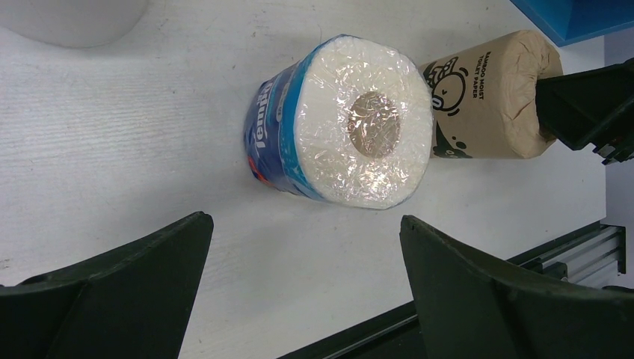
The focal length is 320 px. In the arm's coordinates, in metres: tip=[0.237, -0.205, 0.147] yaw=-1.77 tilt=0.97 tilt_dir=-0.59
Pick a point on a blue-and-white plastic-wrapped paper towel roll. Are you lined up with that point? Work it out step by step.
Blue-and-white plastic-wrapped paper towel roll: pixel (337, 129)
Spot straight below the gripper: (230, 200)
Offset right in the picture ≈ 0.033 m
Offset up in the picture ≈ 0.048 m
Picture right, in the arm's axes = (cos(yaw), sin(yaw)) = (cos(-1.77), sin(-1.77)) = (-0.198, -0.980)
Picture up, in the arm's axes = (-sin(yaw), cos(yaw)) = (0.980, -0.198)
Move = offset right · picture right + offset up · picture up = 0.033 · (-0.198, -0.980) + 0.048 · (0.980, -0.198) = (0.041, -0.042) m
Goal = tip + move = (0.237, -0.205) + (0.041, -0.042) = (0.278, -0.247) m
Distance to move = √(0.041² + (-0.042)²) = 0.059 m
Lined up (within 0.02 m)? 0.059 ≥ 0.02, so no
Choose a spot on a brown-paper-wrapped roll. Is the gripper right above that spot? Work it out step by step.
Brown-paper-wrapped roll: pixel (483, 78)
Spot straight below the gripper: (230, 200)
Offset right in the picture ≈ 0.175 m
Offset up in the picture ≈ 0.100 m
Picture right, in the arm's axes = (cos(yaw), sin(yaw)) = (cos(-1.77), sin(-1.77)) = (-0.198, -0.980)
Picture up, in the arm's axes = (-sin(yaw), cos(yaw)) = (0.980, -0.198)
Move = offset right · picture right + offset up · picture up = 0.175 · (-0.198, -0.980) + 0.100 · (0.980, -0.198) = (0.063, -0.191) m
Goal = tip + move = (0.237, -0.205) + (0.063, -0.191) = (0.300, -0.396) m
Distance to move = √(0.063² + (-0.191)²) = 0.201 m
Lined up (within 0.02 m)? 0.201 ≥ 0.02, so no
